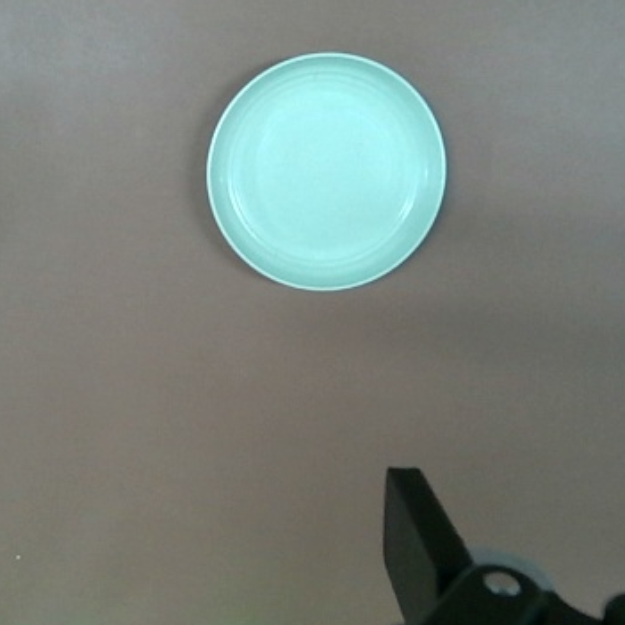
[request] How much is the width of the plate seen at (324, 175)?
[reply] 200 mm.
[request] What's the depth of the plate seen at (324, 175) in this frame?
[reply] 596 mm.
